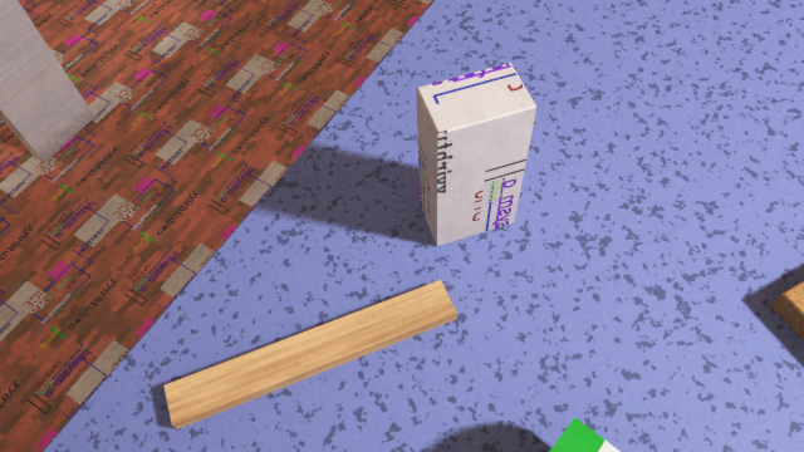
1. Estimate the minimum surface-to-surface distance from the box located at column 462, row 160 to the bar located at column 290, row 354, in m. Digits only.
0.025
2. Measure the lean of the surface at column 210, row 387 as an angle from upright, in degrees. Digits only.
90
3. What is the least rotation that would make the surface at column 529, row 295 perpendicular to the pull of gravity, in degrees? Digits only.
0
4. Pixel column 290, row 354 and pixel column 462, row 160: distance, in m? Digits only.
0.132
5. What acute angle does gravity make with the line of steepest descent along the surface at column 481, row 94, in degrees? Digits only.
90
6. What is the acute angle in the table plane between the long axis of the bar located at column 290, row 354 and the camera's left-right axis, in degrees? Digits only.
22
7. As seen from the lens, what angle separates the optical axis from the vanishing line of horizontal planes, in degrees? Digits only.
58
